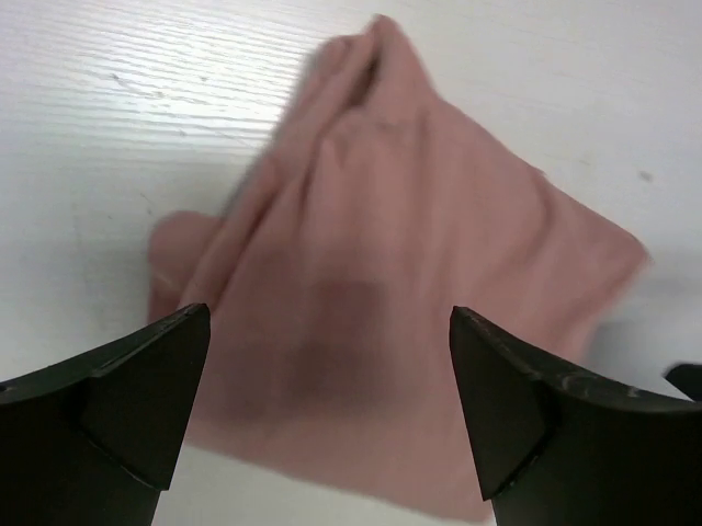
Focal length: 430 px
### Depth of the spot at pixel x=659, y=281 from the viewer?
33 cm

### Depth of the spot at pixel x=593, y=355 from the viewer?
33 cm

### Depth of the spot at pixel x=58, y=121 from the viewer?
19 cm

### Depth of the spot at pixel x=158, y=491 from the viewer?
11 cm

### Depth of the spot at pixel x=548, y=100 from the viewer?
26 cm

### Depth of the spot at pixel x=524, y=247 from the viewer?
26 cm

### What is the distance between the camera and the spot at pixel x=648, y=376?
35 cm

